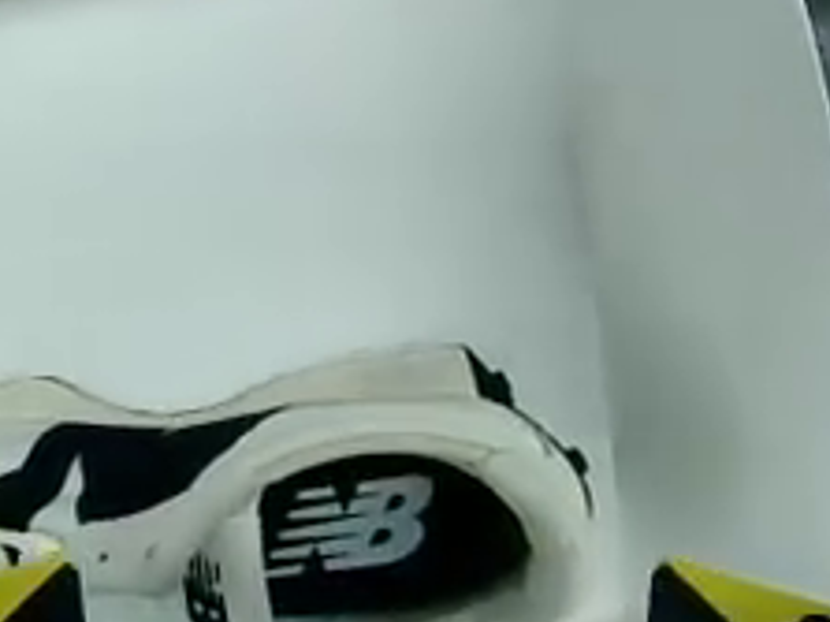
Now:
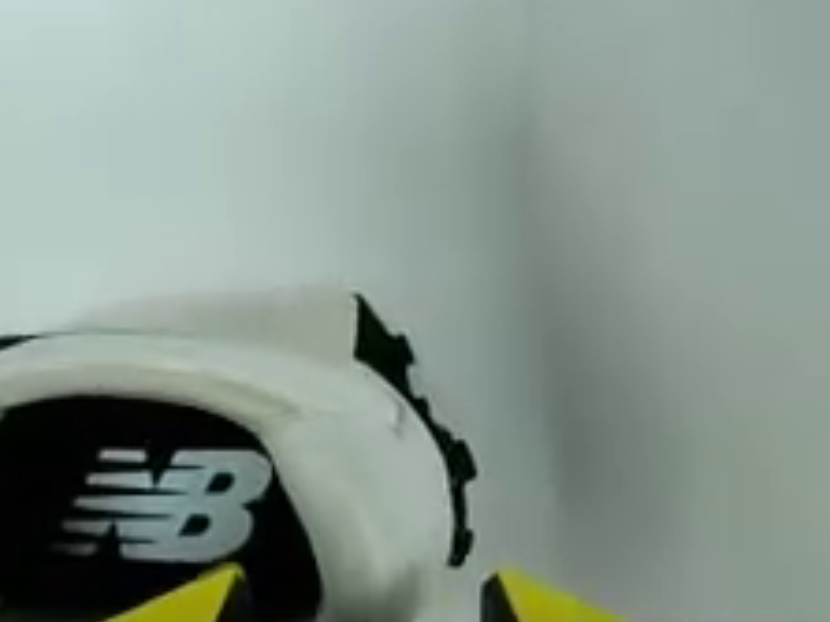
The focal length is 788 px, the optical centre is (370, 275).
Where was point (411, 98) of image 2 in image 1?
[486, 186]
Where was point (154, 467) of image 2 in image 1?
[342, 498]
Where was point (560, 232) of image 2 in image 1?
[606, 279]
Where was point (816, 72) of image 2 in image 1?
[811, 212]
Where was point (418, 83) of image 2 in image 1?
[490, 173]
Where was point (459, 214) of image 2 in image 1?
[530, 272]
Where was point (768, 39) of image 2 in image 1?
[778, 183]
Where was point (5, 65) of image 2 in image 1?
[147, 183]
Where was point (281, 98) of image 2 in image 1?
[386, 196]
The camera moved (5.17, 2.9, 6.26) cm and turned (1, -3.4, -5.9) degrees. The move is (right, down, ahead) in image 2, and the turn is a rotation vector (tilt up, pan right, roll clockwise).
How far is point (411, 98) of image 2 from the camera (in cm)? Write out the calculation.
In image 1: (486, 186)
Lens distortion: small
Without the rotation = (486, 186) rotated by (-1, 3.4, 5.9) degrees = (542, 214)
Parallax in x = 542 - 411 = 131 px
Pixels from centre = 542 - 370 = 172 px
Depth = (focal length × move right - pixels from centre × move ahead) / parallax = (788 × 5.17 - 172 × 6.26) / 131 = (4073.96 - 1076.72) / 131 = 2997.24 / 131 = 22.9 cm
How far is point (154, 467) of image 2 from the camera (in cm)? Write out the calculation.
In image 1: (342, 498)
Lens distortion: too large to triangulate
Depth ≈ 18.7 cm
